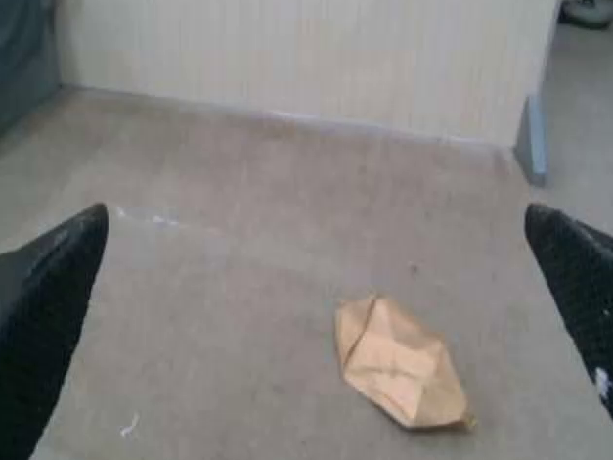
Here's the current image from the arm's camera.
Input: what depth is point (177, 433) at
Output: approximately 56.9 centimeters
Input: what depth is point (298, 121) at
Output: approximately 123.3 centimeters
Input: what depth is point (197, 166) at
Output: approximately 104.2 centimeters
Input: what depth is point (89, 31) at
Output: approximately 125.1 centimeters
Input: what depth is point (443, 197) at
Output: approximately 103.2 centimeters
Input: what depth is point (310, 318) at
Output: approximately 73.2 centimeters
Input: how far away is point (226, 55) from the camera in this shot
Output: approximately 122.5 centimeters
